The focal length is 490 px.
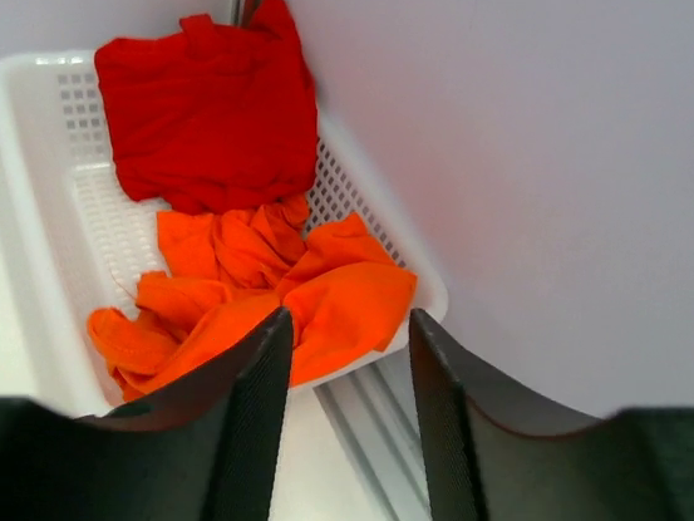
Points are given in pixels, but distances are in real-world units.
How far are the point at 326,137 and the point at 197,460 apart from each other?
42.7 centimetres

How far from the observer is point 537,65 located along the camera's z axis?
275 millimetres

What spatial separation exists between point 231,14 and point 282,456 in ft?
1.454

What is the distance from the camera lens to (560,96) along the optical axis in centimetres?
26.9

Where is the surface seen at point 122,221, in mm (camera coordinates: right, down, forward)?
(-206, -36, 452)

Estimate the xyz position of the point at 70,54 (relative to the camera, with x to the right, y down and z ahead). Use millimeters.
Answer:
(-235, -175, 419)

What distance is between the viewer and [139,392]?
10.89 inches

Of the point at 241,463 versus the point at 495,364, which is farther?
the point at 495,364

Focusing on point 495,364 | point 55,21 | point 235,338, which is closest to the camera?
point 235,338

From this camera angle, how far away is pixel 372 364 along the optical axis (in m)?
0.449

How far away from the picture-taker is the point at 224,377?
0.300ft

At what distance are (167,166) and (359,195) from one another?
18.3cm

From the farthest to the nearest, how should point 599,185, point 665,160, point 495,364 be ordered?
point 495,364 > point 599,185 > point 665,160

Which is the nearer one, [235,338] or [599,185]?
[599,185]

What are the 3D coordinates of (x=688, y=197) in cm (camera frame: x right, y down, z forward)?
(16.2, -3.0, 22.7)

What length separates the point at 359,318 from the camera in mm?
312

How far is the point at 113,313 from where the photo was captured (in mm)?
267

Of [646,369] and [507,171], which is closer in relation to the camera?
[646,369]

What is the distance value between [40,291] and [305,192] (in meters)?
0.258

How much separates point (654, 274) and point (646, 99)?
0.088 metres

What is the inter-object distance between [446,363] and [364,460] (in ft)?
1.073

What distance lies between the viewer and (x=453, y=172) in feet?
1.161

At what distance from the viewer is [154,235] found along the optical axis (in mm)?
453
